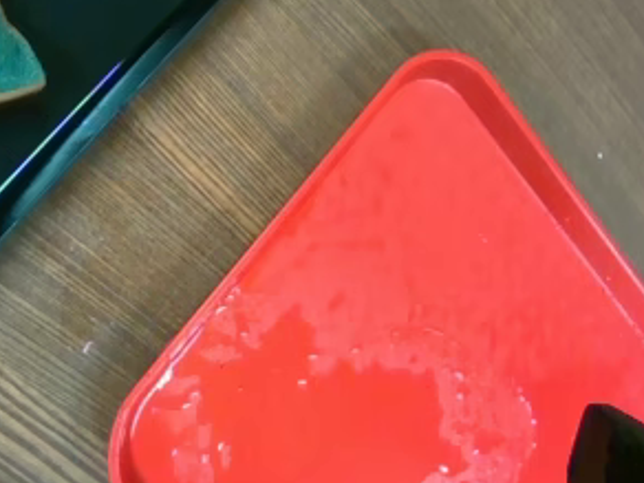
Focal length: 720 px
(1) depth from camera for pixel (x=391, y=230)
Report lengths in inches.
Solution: 15.8 in.
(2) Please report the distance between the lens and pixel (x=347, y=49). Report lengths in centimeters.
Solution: 38.2 cm.
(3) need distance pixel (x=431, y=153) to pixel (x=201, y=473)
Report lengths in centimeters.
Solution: 21.0 cm.
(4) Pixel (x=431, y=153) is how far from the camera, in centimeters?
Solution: 41.2 cm.
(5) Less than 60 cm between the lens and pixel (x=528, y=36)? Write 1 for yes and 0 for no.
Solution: 1
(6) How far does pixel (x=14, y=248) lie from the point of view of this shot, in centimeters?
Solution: 30.1 cm.
